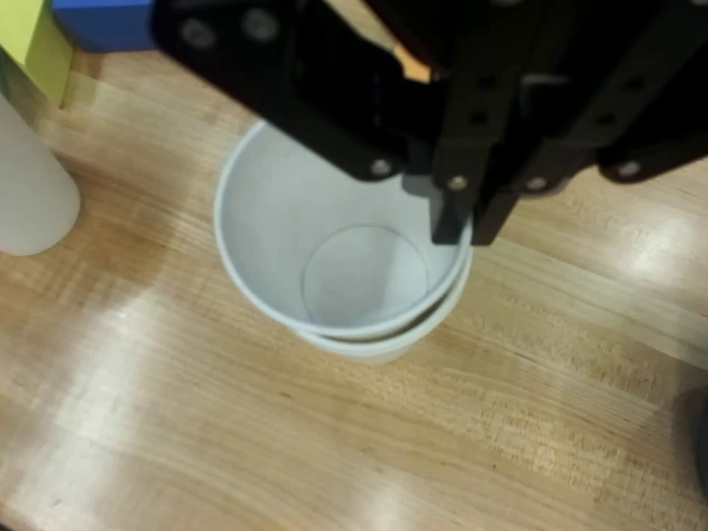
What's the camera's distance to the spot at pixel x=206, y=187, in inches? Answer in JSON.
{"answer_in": 13.4}

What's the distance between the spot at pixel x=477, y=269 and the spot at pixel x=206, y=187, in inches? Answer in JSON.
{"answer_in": 6.8}

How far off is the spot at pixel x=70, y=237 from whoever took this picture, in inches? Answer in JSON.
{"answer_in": 13.2}

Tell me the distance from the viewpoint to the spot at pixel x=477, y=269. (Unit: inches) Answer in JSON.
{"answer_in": 12.1}

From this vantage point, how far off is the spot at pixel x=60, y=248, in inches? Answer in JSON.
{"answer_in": 13.2}

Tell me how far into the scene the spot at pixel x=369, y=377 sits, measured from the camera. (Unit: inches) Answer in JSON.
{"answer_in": 11.7}

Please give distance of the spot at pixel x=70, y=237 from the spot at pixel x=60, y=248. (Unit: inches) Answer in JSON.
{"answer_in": 0.4}

